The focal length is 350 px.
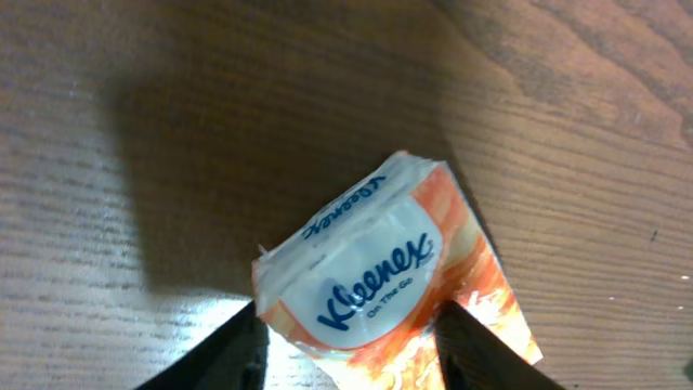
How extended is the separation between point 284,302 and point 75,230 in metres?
0.06

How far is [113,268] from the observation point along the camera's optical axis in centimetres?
9.0

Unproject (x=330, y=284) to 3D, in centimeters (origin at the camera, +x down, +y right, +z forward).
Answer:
(2.0, -0.4, 7.9)

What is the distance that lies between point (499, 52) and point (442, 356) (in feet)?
0.28

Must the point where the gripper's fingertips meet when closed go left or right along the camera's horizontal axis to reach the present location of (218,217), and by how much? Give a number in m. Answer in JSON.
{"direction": "left", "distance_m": 0.034}

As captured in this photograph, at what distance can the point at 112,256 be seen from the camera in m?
0.09

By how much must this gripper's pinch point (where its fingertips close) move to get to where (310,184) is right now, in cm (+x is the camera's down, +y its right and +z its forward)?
(-3.7, -1.0, 0.3)

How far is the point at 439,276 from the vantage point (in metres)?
0.09

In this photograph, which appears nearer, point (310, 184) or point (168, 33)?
point (168, 33)

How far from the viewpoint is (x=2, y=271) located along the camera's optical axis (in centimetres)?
8.3

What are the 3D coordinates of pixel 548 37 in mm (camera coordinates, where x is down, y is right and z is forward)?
(-48, 61, 106)

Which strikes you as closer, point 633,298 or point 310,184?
point 310,184

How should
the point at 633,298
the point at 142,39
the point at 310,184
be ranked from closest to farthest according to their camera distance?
1. the point at 142,39
2. the point at 310,184
3. the point at 633,298

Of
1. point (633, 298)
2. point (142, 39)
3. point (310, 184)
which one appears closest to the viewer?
point (142, 39)

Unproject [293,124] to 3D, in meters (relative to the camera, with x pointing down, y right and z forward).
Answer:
(-0.019, -0.014, 0.092)

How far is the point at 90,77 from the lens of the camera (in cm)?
7.7

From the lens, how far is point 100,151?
81mm

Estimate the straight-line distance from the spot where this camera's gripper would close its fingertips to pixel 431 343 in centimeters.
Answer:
2.5

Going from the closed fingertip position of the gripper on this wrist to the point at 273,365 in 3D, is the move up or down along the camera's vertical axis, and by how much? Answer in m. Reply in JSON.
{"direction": "down", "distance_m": 0.021}

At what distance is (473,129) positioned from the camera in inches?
4.25

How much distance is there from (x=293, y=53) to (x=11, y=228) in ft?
0.26

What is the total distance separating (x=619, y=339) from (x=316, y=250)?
168 mm

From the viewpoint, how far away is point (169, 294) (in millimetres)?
96

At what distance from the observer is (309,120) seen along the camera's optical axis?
0.306 ft

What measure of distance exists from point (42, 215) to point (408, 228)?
3.39 inches

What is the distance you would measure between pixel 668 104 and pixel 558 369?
0.12 metres

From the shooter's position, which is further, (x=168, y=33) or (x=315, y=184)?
(x=315, y=184)
